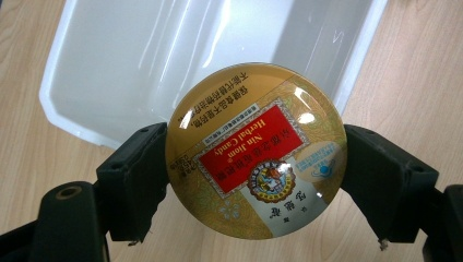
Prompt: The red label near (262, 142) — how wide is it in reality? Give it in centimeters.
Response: 1.4 cm.

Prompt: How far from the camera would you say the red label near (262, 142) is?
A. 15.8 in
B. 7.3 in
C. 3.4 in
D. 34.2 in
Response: C. 3.4 in

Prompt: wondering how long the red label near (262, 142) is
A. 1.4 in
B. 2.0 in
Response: A. 1.4 in

